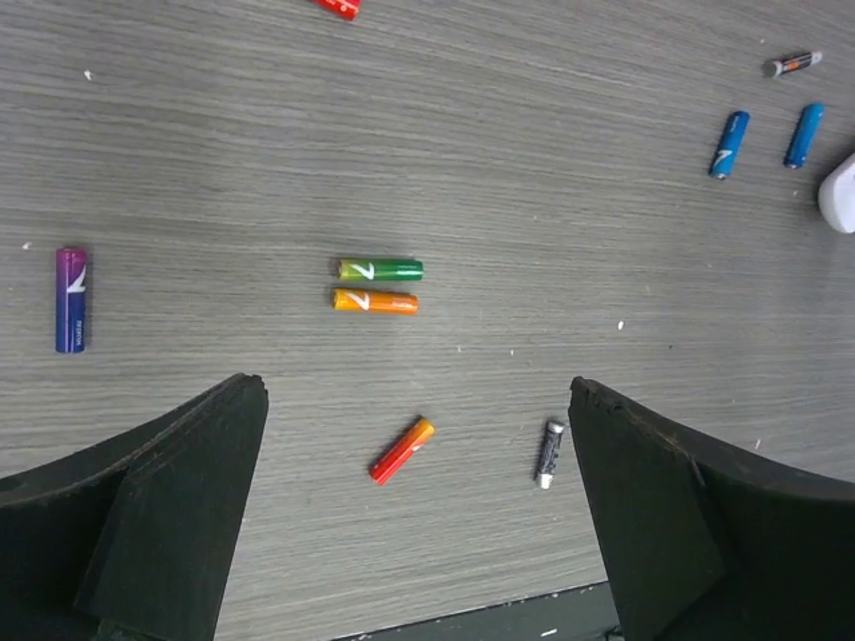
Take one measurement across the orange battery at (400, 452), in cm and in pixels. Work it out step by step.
Physical span ~ 4.2 cm
Opposite edges: (374, 479), (430, 424)
Span in pixels = sqrt((430 - 374)**2 + (479 - 424)**2) = 78 px
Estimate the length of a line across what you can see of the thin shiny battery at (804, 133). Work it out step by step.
Physical span ~ 4.5 cm
Opposite edges: (792, 167), (817, 102)
Span in pixels = sqrt((817 - 792)**2 + (167 - 102)**2) = 70 px
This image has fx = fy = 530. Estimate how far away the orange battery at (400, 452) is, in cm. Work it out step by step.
Depth = focal length * physical span / span in pixels = 530 * 4.2 / 78 = 28.5 cm
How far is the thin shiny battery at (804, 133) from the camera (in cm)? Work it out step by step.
Depth = focal length * physical span / span in pixels = 530 * 4.5 / 70 = 34.1 cm
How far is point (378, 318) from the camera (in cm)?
27.0
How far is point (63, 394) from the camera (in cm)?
22.2
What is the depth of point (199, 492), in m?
0.106
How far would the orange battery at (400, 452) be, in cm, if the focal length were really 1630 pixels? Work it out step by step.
Depth = focal length * physical span / span in pixels = 1630 * 4.2 / 78 = 87.8 cm
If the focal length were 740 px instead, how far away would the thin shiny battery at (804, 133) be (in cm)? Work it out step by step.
Depth = focal length * physical span / span in pixels = 740 * 4.5 / 70 = 47.6 cm
